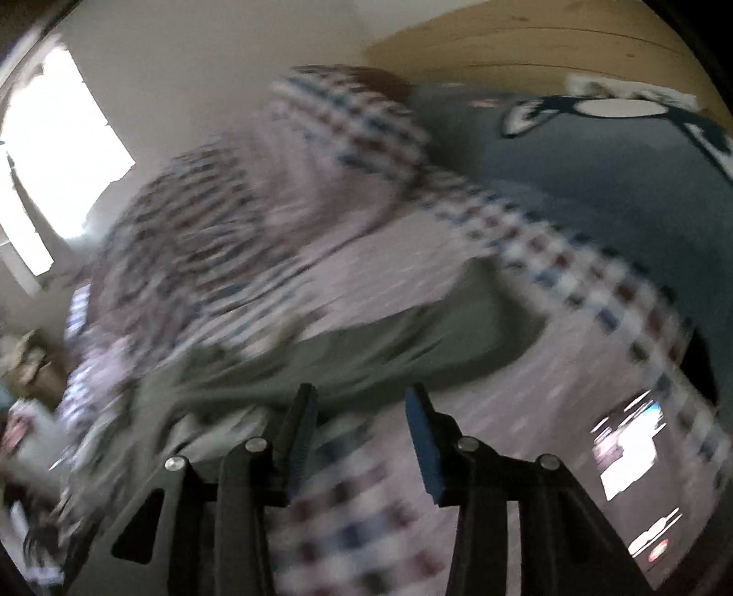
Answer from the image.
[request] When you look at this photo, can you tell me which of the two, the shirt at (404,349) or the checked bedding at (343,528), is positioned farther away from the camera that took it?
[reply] The more distant is the shirt.
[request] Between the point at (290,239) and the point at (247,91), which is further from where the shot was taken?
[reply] That's the point at (247,91).
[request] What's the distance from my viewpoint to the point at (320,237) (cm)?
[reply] I'd estimate 57.5 cm.
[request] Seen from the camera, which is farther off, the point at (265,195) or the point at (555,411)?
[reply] That's the point at (265,195).
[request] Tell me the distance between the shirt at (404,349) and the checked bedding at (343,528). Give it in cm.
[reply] roughly 20.5 cm
